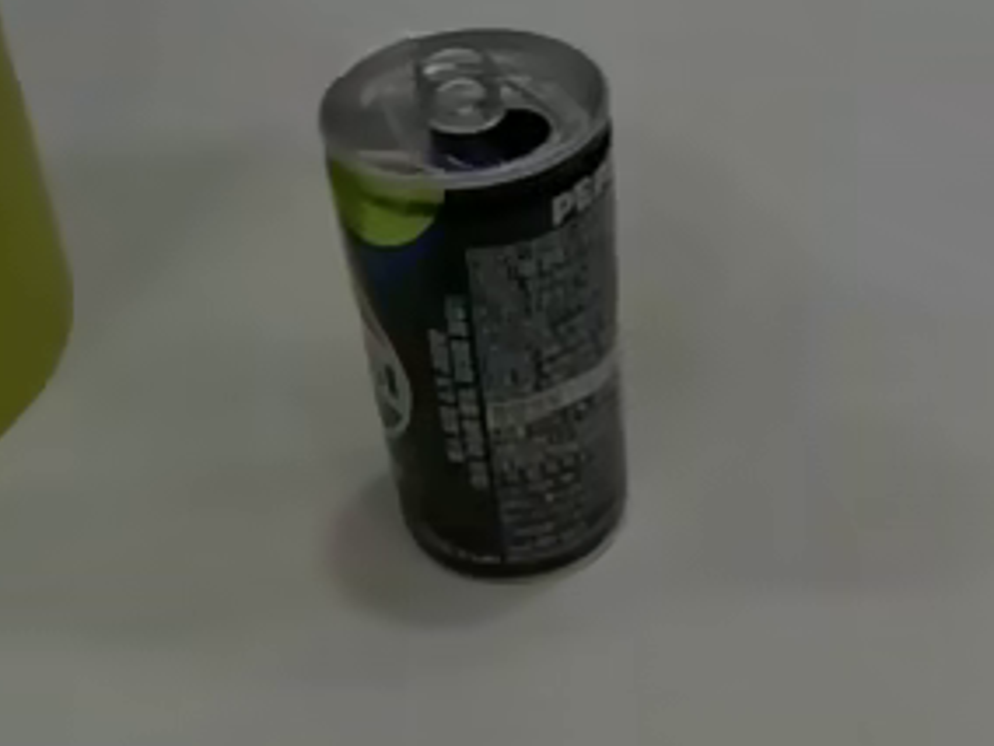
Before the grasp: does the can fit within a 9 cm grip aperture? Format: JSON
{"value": true}
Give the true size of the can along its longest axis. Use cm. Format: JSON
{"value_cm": 11.1}
